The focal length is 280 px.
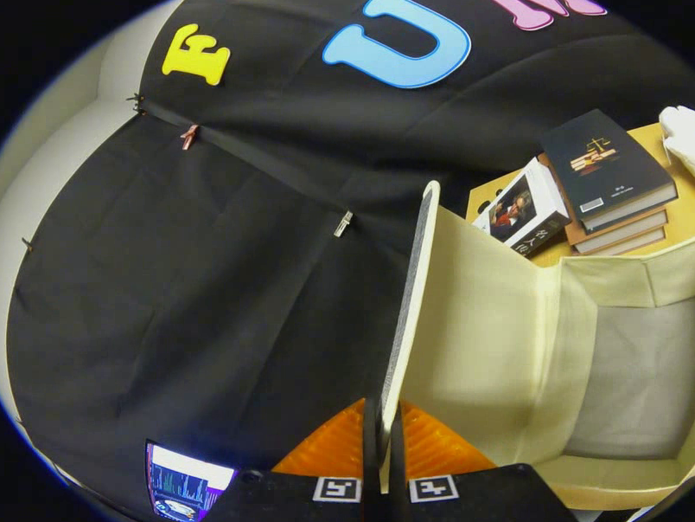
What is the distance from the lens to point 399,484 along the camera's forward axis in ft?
0.198

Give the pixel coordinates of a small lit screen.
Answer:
(183,482)

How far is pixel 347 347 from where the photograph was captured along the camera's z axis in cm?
97.4

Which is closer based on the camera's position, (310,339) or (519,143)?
(519,143)

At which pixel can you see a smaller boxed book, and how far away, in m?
[523,210], 0.452 m

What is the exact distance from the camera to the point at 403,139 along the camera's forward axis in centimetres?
77.9

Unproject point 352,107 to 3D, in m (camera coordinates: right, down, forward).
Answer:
(-0.004, -0.523, 0.731)

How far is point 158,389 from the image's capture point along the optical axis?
672 millimetres

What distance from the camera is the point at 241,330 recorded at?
85.5 cm

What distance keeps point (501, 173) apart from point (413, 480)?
906 millimetres

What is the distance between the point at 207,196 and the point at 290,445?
3.420 ft

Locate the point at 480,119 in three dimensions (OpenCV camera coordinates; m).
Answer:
(0.337, -0.454, 0.619)

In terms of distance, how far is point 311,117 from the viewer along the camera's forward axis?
0.797 meters

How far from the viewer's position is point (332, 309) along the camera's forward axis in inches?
39.57

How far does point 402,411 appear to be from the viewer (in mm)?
114

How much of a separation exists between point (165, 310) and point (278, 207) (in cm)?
57.5

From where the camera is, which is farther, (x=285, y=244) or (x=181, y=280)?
(x=285, y=244)

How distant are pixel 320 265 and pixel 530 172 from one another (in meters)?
0.773
